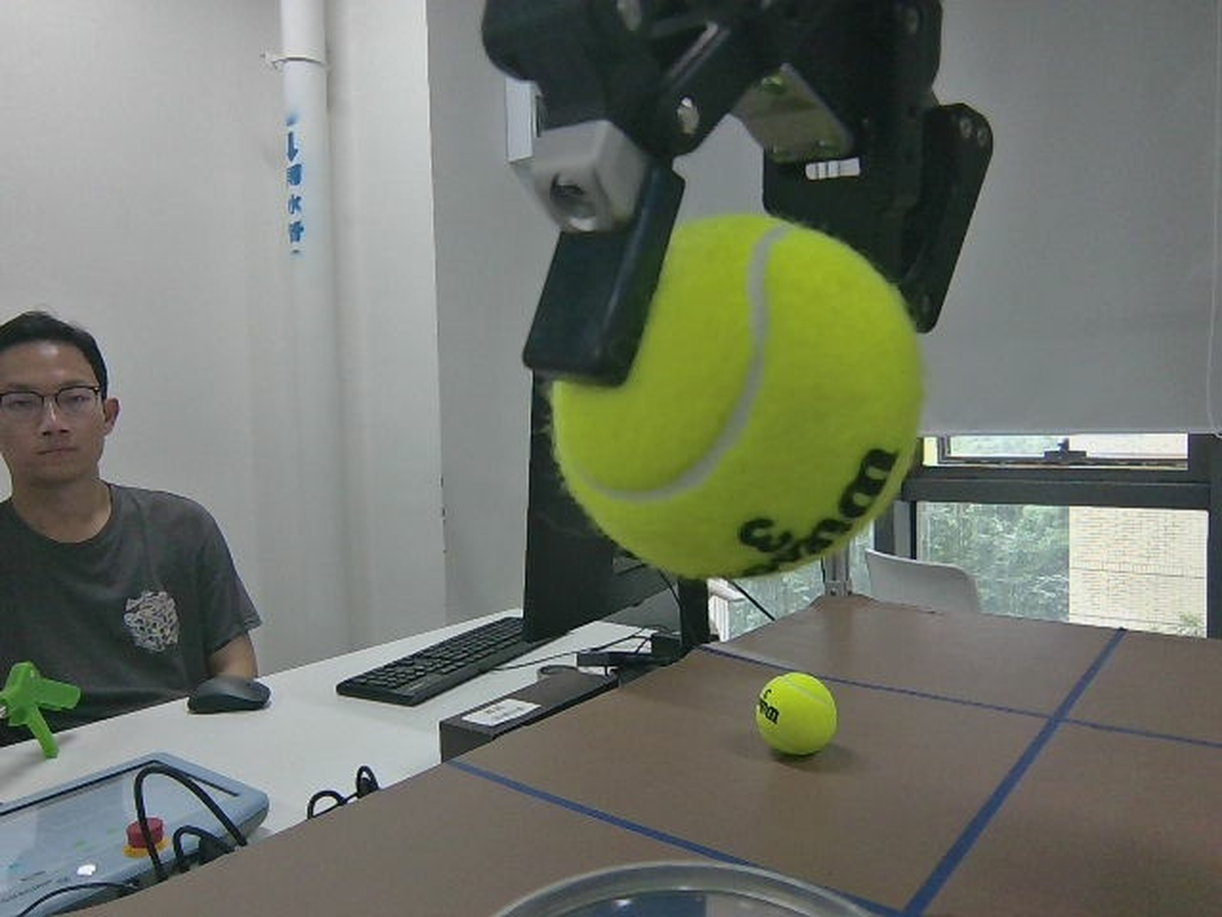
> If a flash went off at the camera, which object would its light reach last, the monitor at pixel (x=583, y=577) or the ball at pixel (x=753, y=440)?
the monitor
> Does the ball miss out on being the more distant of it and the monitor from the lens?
yes
